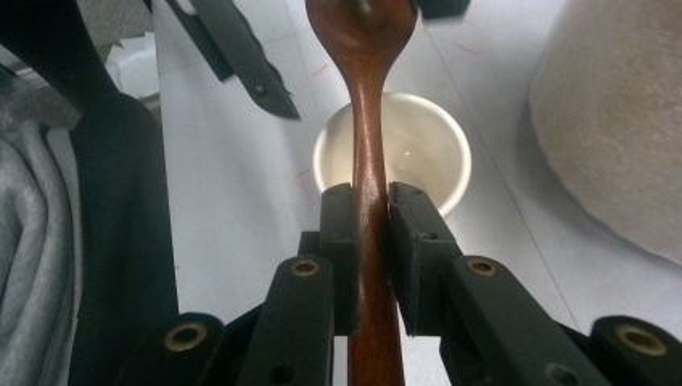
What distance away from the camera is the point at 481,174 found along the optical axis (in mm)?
207

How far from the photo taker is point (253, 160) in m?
0.227

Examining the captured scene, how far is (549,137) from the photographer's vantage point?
17.5 cm

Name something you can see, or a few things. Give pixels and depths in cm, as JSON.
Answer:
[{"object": "spoon", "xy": [365, 121], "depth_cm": 10.8}]

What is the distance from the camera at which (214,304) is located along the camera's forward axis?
0.639ft

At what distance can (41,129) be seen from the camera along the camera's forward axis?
330 millimetres

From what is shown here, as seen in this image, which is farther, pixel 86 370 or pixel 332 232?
pixel 86 370

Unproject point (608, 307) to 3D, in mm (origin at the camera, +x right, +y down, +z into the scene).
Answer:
(135, 58, 174)

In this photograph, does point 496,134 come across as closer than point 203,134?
Yes

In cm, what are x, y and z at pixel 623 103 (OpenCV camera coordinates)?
(10.2, -3.2, 12.5)

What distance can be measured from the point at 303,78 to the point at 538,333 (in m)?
0.227

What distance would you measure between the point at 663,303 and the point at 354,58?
7.63 inches

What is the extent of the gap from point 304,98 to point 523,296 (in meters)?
0.206

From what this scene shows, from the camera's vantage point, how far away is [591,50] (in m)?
0.135

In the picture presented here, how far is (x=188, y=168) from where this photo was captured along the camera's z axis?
0.228 m

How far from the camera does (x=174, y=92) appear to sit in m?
0.253

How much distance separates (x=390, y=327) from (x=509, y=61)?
0.717 ft
